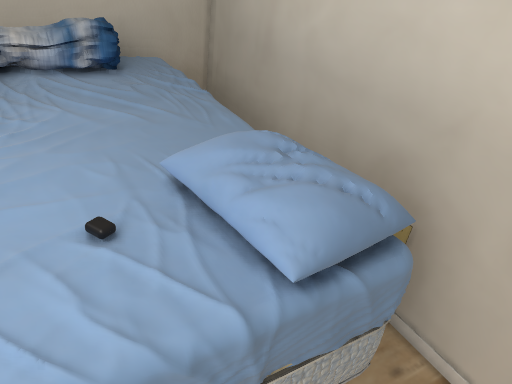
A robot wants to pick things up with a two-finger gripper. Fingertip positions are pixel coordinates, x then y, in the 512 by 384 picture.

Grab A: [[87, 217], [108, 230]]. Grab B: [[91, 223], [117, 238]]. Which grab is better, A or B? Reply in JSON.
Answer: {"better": "B", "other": "finger_hits_object"}

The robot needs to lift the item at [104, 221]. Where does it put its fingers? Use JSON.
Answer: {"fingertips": [[86, 238], [117, 228]]}

